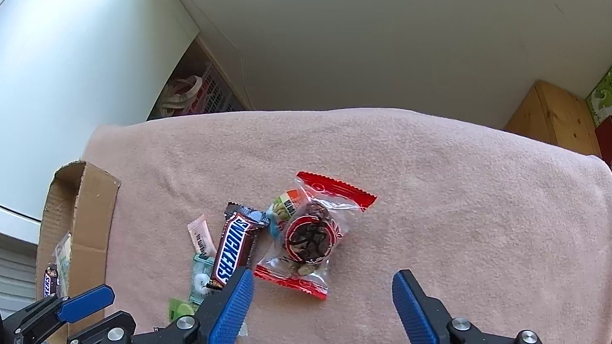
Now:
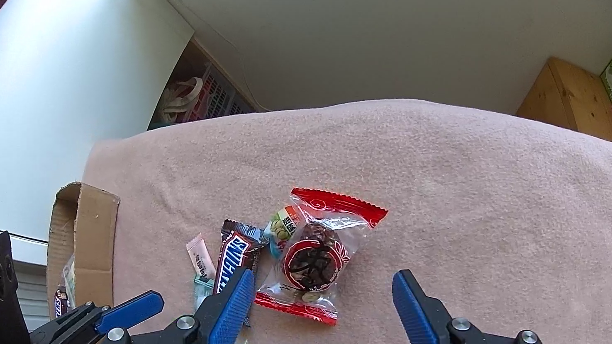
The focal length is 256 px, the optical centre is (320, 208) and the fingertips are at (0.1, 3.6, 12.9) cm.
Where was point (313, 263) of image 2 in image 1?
[311, 238]
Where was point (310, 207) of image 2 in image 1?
[311, 189]
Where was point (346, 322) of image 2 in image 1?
[335, 297]
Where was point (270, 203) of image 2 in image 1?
[271, 190]
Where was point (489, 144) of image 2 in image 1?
[466, 149]
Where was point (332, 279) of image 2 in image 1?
[326, 253]
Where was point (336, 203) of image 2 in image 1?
[333, 188]
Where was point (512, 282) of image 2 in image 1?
[484, 268]
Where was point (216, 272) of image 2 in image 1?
[217, 251]
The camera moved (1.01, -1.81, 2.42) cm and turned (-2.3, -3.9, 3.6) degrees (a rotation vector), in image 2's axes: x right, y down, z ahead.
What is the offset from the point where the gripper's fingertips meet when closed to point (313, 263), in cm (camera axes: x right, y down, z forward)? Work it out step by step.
In image 1: (311, 238)
Lens distortion: small
With the camera's turn undone = (311, 238) rotated by (2.3, 3.9, -3.6) degrees = (330, 228)
Disparity in y = 228 - 263 = -35 px
Pixels from centre = 228 - 208 = 20 px
Depth = (focal length · move down - pixels from centre · move ahead) / disparity = (256 · (-1.81) - 20 · 2.42) / (-35) = (-463.36 - 48.4) / (-35) = -511.76 / (-35) = 14.6 cm
Right of the camera = (x - centre x) · depth / focal length = (313 - 320) · 14.6 / 256 = -0.4 cm
Down from the camera = (y - centre y) · depth / focal length = (263 - 208) · 14.6 / 256 = 3.1 cm
Offset = (right, down, depth) - fingertips = (-0.4, 3.1, 14.6) - (0.1, 3.6, 12.9) = (-0.5, -0.5, 1.7) cm
If I closed now, would that point be between the fingertips? no
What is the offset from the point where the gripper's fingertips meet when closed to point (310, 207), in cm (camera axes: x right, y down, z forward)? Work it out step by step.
In image 1: (311, 189)
Lens distortion: small
With the camera's turn undone = (311, 189) rotated by (2.3, 3.9, -3.6) degrees = (327, 179)
Disparity in y = 179 - 207 = -28 px
Pixels from centre = 179 - 208 = -29 px
Depth = (focal length · move down - pixels from centre · move ahead) / disparity = (256 · (-1.81) - (-29) · 2.42) / (-28) = (-463.36 - (-70.18)) / (-28) = -393.18 / (-28) = 14.0 cm
Right of the camera = (x - centre x) · depth / focal length = (310 - 320) · 14.0 / 256 = -0.5 cm
Down from the camera = (y - centre y) · depth / focal length = (207 - 208) · 14.0 / 256 = -0.1 cm
Offset = (right, down, depth) - fingertips = (-0.5, -0.1, 14.0) - (0.1, 3.6, 12.9) = (-0.6, -3.7, 1.1) cm
If I closed now, would that point be between the fingertips? no
